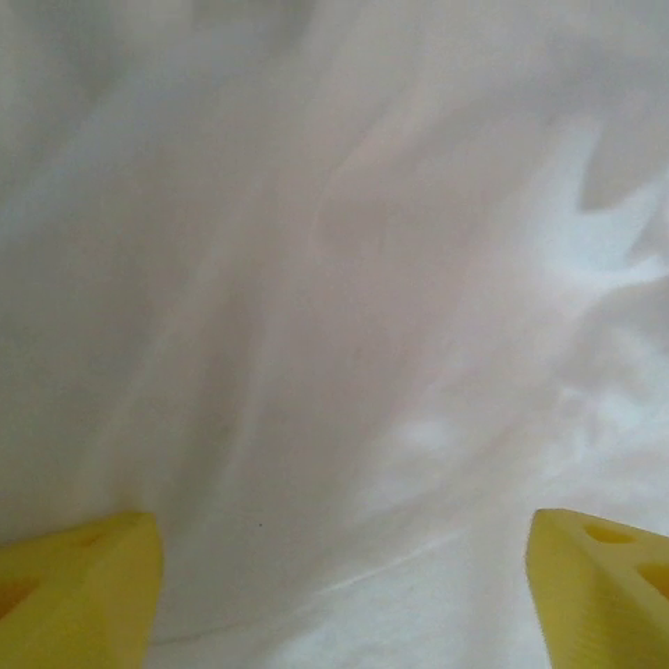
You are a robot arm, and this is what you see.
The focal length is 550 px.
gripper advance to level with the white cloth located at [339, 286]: 4 centimeters
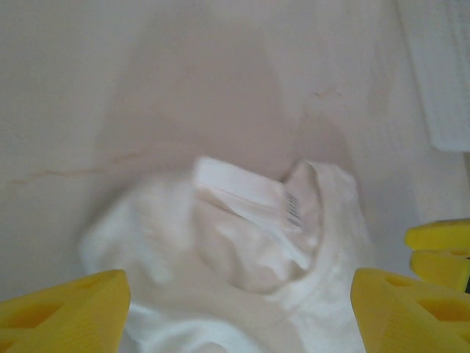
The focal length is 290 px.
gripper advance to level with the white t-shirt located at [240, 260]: 7 centimeters
